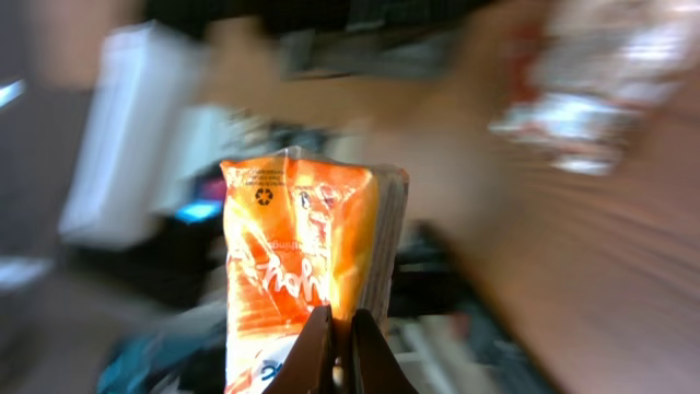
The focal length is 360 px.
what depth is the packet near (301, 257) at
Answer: 10.9 cm from the camera.
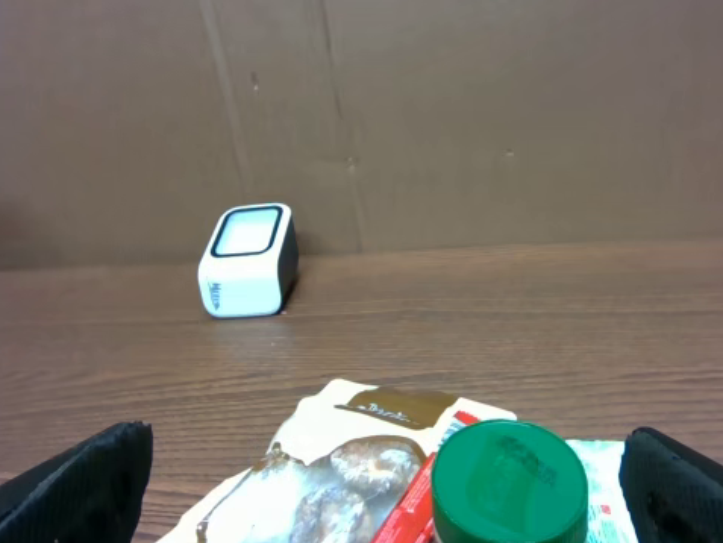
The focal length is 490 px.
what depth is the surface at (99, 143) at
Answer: 68.4 cm from the camera.
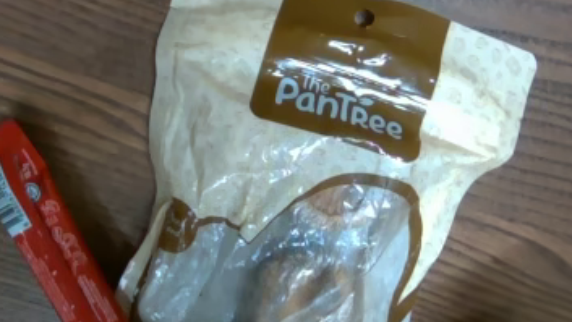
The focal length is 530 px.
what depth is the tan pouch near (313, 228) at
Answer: 21.2 cm from the camera.
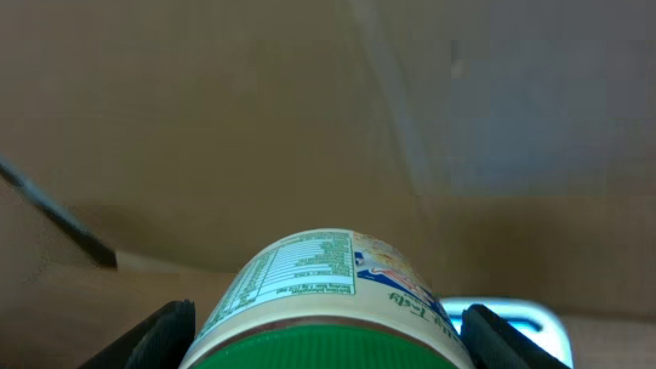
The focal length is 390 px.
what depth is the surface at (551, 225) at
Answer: 26.4 cm from the camera.
